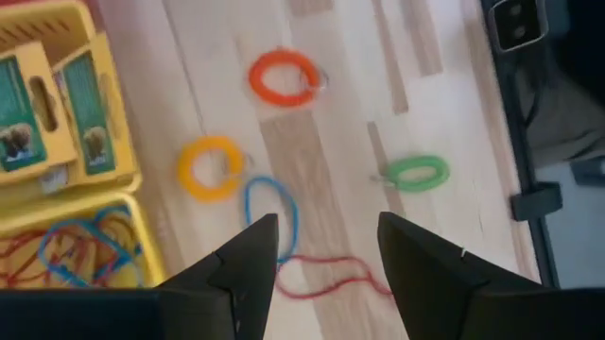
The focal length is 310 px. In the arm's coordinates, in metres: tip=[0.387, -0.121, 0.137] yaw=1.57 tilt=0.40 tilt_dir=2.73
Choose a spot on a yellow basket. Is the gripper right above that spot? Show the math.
Yellow basket: pixel (53, 23)
Going straight down, the gripper lands at: (288, 199)
Offset right in the picture ≈ -0.142 m
Offset up in the picture ≈ 0.107 m
Picture right, in the arm's axes = (cos(yaw), sin(yaw)) = (cos(1.57), sin(1.57)) = (0.001, 1.000)
Picture up, in the arm's axes = (-sin(yaw), cos(yaw)) = (-1.000, 0.001)
Move = offset right × picture right + offset up × picture up = -0.142 × (0.001, 1.000) + 0.107 × (-1.000, 0.001) = (-0.107, -0.142) m
New position = tip + move = (0.387, -0.121) + (-0.107, -0.142) = (0.280, -0.263) m
Length of the move = √((-0.107)² + (-0.142)²) = 0.178 m
Lined up (within 0.02 m)? 0.178 ≥ 0.02, so no
